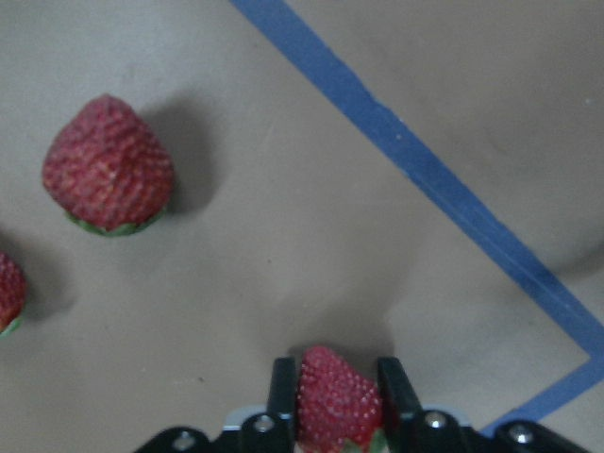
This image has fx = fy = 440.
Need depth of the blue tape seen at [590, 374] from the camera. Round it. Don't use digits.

Fifteen centimetres.

